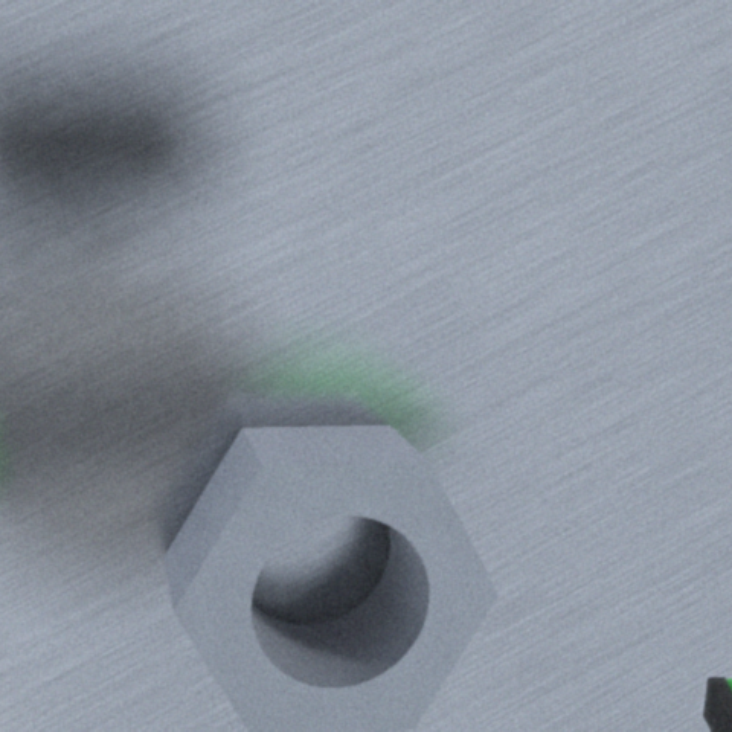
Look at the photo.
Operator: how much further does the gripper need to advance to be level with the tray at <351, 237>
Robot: Approximately 4.7 centimetres.
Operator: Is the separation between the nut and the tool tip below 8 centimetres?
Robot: yes
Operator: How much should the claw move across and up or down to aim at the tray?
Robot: Move 0.3 centimetres right and 3.2 centimetres up to align with the tray.
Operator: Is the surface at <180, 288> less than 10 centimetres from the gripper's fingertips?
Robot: yes
